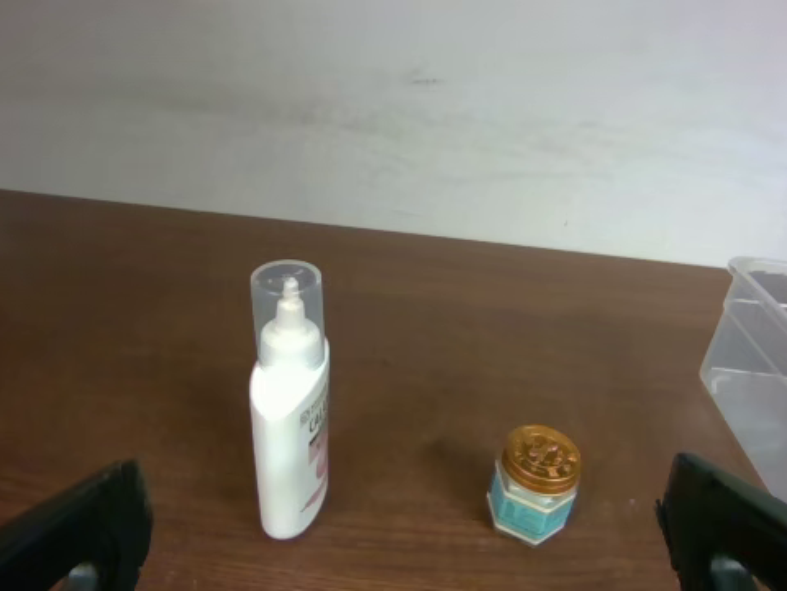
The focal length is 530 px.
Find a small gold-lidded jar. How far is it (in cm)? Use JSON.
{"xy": [532, 494], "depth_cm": 26.3}
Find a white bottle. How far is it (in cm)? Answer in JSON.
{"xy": [291, 370], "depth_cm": 22.6}
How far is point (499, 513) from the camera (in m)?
0.282
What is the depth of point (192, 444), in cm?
32.1
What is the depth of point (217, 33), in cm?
54.8
